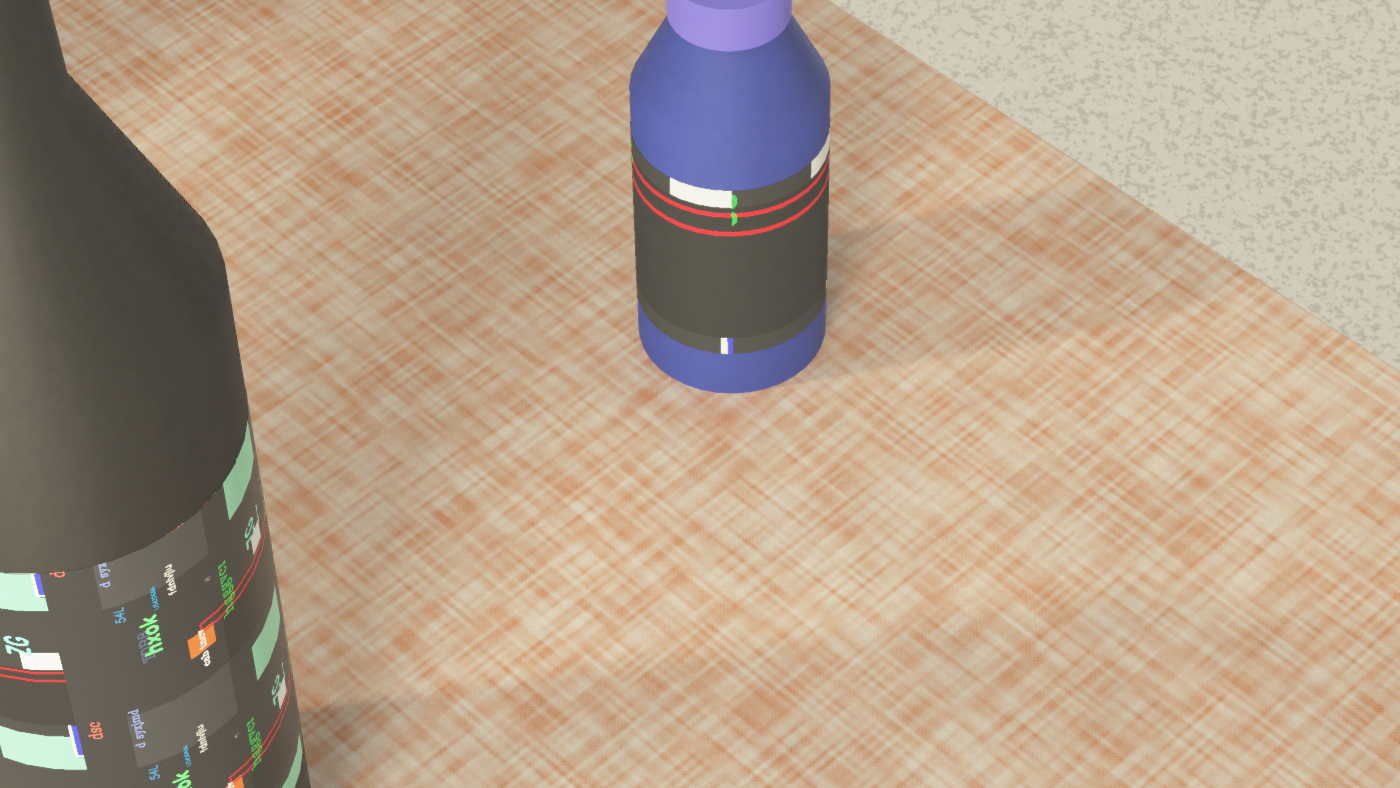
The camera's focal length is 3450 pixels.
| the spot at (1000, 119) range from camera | 95.6 centimeters |
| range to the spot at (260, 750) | 73.0 centimeters |
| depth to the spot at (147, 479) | 64.8 centimeters |
